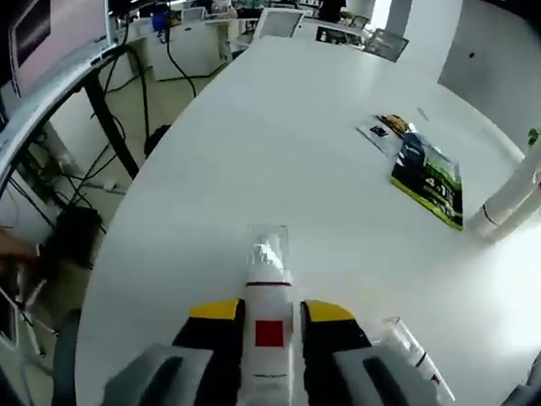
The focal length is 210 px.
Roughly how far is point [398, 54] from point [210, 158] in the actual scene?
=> Approx. 2054 mm.
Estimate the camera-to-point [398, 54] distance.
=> Approx. 1212 mm.
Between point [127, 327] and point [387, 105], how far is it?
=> Approx. 487 mm.
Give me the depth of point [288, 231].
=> Approx. 163 mm.
